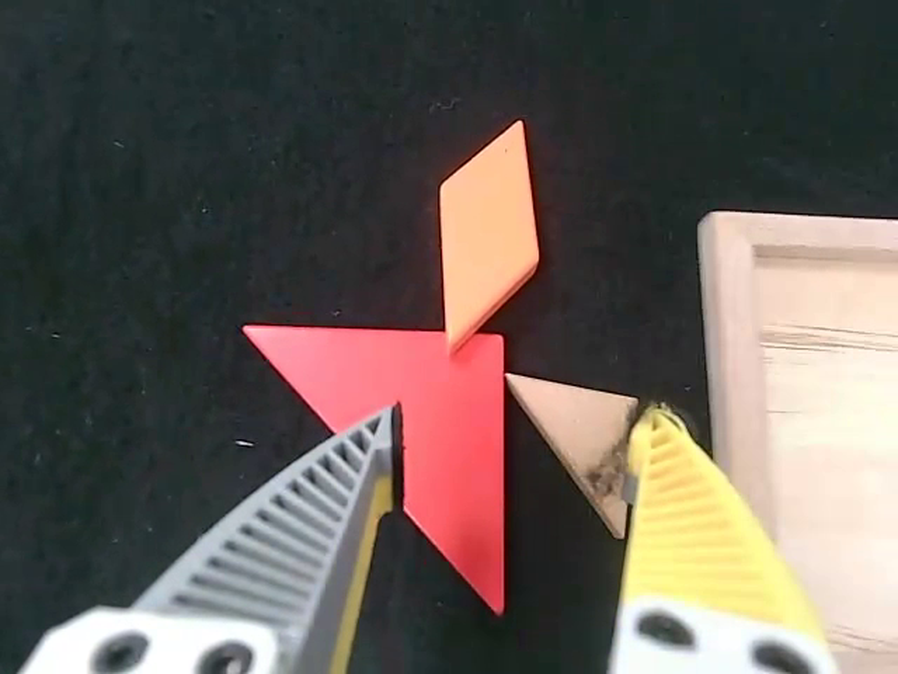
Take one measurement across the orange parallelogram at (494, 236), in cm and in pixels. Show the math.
Physical size: about 2.6 cm
Edge pixels: (441, 240), (536, 234)
Size in pixels = sqrt((536 - 441)^2 + (240 - 234)^2) = 95 px
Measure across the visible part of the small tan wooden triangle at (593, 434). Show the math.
Physical size: about 2.5 cm
Edge pixels: (559, 459), (637, 404)
Size in pixels = sqrt((637 - 559)^2 + (459 - 404)^2) = 95 px
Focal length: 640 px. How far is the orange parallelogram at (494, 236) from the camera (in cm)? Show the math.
Depth = focal length * physical size / size in pixels = 640 * 2.6 / 95 = 17.5 cm
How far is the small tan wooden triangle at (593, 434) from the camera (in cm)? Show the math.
Depth = focal length * physical size / size in pixels = 640 * 2.5 / 95 = 16.8 cm
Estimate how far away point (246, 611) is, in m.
0.078
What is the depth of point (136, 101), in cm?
19.5
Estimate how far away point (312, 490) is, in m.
0.101
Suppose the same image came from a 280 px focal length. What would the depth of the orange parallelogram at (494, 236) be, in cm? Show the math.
Depth = focal length * physical size / size in pixels = 280 * 2.6 / 95 = 7.7 cm
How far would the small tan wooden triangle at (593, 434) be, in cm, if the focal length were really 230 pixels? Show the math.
Depth = focal length * physical size / size in pixels = 230 * 2.5 / 95 = 6.1 cm
